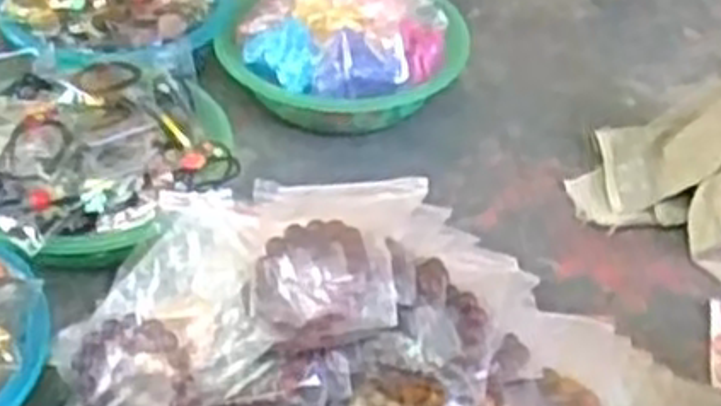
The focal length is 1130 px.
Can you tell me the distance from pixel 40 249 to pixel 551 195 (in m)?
0.453

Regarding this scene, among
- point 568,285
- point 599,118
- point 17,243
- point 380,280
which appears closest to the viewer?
point 380,280

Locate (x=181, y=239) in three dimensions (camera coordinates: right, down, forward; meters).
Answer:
(-0.126, 0.026, 0.792)

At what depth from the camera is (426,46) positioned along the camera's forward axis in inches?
42.41

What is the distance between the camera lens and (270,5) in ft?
3.523

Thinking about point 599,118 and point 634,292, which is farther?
point 599,118

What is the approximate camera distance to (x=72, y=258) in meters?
0.863

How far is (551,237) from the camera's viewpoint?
0.988 m

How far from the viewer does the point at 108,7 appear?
104.8 centimetres

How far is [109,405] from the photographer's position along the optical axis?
753 mm

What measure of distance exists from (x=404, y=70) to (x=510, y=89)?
6.84 inches

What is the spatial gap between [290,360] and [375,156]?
351 mm

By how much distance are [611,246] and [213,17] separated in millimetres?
426

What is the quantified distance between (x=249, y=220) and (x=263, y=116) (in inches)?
11.06

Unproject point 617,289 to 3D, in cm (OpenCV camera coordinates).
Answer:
(21.5, 7.2, 95.3)

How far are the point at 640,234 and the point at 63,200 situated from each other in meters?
0.488

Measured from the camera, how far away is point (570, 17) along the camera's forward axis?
126.5 cm

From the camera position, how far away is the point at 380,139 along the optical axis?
1088 mm

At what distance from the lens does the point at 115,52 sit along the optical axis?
101.3 cm

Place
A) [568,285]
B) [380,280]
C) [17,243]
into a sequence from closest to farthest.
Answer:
[380,280] < [17,243] < [568,285]

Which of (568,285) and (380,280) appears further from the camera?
(568,285)

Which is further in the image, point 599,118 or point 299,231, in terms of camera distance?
point 599,118

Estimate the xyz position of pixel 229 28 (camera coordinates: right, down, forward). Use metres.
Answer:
(-0.124, -0.165, 1.065)
